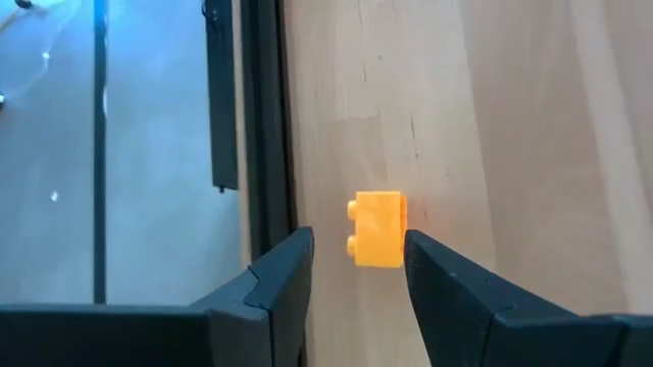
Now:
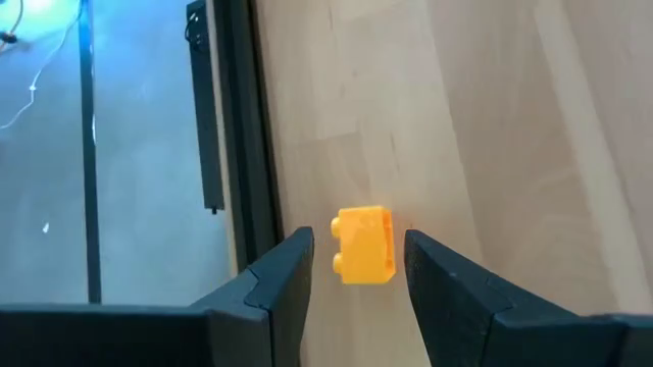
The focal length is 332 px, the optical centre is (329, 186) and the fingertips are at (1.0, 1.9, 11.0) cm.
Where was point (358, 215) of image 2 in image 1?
[375, 199]
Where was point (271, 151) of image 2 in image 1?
[289, 132]
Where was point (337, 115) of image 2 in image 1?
[358, 99]
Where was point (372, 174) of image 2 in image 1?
[390, 161]
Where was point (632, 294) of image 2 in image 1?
[644, 296]
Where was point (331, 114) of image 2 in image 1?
[352, 98]
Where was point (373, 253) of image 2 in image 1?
[388, 237]
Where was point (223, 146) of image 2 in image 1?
[242, 128]
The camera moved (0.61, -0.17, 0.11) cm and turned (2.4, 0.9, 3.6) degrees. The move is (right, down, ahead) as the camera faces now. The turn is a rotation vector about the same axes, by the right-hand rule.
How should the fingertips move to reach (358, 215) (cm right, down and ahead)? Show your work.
In image 1: (375, 199)
Lens distortion: small
Without the rotation = (375, 199) rotated by (-2.4, -0.9, -3.6) degrees = (371, 210)
Shift in x = 371 - 358 = 13 px
Pixels from centre = 371 - 329 = 42 px
Depth = (focal length * move right - pixels from centre * move ahead) / shift = (332 * 0.61 - 42 * 0.11) / 13 = (202.52 - 4.62) / 13 = 197.9 / 13 = 15.2 cm
Right of the camera = (x - centre x) * depth / focal length = (358 - 329) * 15.2 / 332 = 1.3 cm
Down from the camera = (y - centre y) * depth / focal length = (215 - 186) * 15.2 / 332 = 1.3 cm
From the fingertips = (right, down, depth) - fingertips = (1.3, 1.3, 15.2) - (1.0, 1.9, 11.0) = (0.3, -0.6, 4.2) cm
Is that point where the fingertips would close? no
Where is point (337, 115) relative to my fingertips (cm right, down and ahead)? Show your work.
In image 1: (358, 99)
Lens distortion: small, but the point shifts too little to triangulate reliably
Estimated depth ~ 18.4 cm
Right of the camera = (x - centre x) * depth / focal length = (337 - 329) * 18.4 / 332 = 0.4 cm
Down from the camera = (y - centre y) * depth / focal length = (115 - 186) * 18.4 / 332 = -3.9 cm
From the fingertips = (right, down, depth) - fingertips = (0.4, -3.9, 18.4) - (1.0, 1.9, 11.0) = (-0.6, -5.8, 7.4) cm
Is that point where the fingertips would close? no
